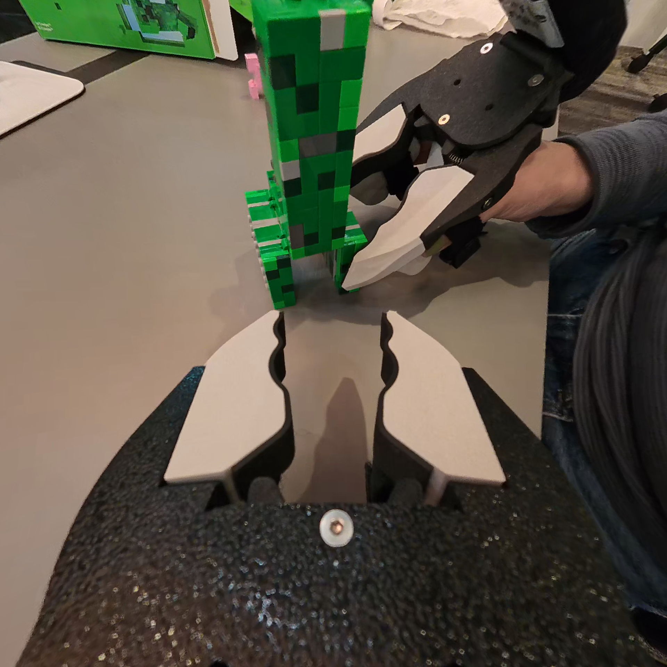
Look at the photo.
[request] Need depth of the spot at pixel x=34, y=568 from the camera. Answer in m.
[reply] Looks like 0.127 m.
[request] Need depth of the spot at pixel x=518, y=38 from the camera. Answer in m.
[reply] Looks like 0.145 m.
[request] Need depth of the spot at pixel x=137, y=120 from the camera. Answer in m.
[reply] Looks like 0.318 m.
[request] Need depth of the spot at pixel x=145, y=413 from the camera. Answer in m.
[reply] Looks like 0.163 m.
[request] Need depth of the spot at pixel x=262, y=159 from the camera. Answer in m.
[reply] Looks like 0.291 m.
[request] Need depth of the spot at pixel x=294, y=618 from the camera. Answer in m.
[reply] Looks like 0.040 m.
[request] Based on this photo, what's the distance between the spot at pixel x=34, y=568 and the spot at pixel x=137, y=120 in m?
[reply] Somewhere around 0.407 m.
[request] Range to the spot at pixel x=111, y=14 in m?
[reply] Depth: 0.374 m.
